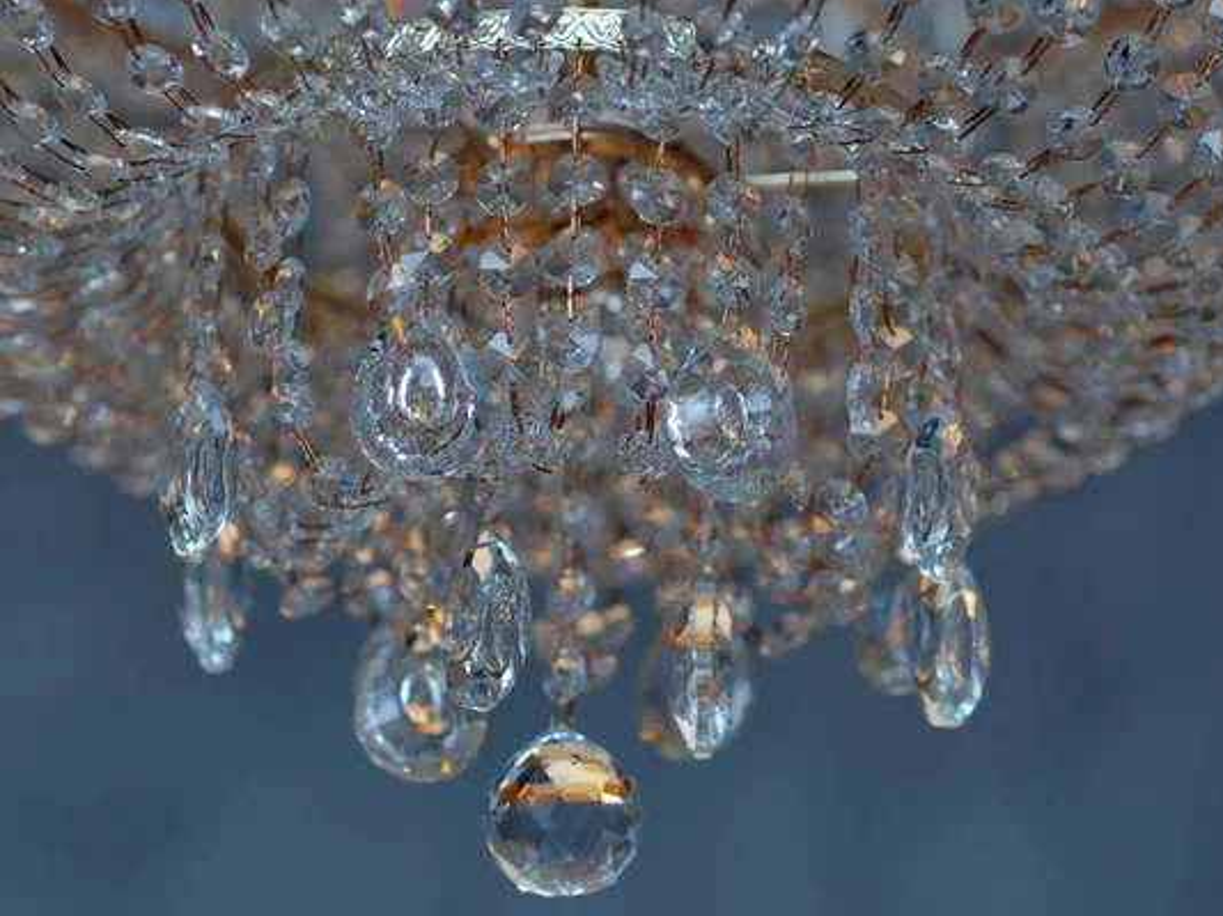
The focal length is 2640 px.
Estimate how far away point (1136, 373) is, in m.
0.777
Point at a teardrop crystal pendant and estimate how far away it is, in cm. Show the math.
Location: (487, 625)
Opposite edges: (478, 710), (496, 533)
Span in the image = sqrt((496 - 478)**2 + (710 - 533)**2) = 178 px
Real span ~ 4.3 cm
Distance from the camera = focal length * real span / span in the image = 2640 * 4.3 / 178 = 63.8 cm
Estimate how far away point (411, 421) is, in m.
0.596
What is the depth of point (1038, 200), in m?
0.613
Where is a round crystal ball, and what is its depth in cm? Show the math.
Location: (563, 816)
Opposite edges: (561, 728), (565, 896)
Span in the image = sqrt((565 - 561)**2 + (896 - 728)**2) = 168 px
Real span ~ 4.2 cm
Distance from the camera = focal length * real span / span in the image = 2640 * 4.2 / 168 = 66.0 cm
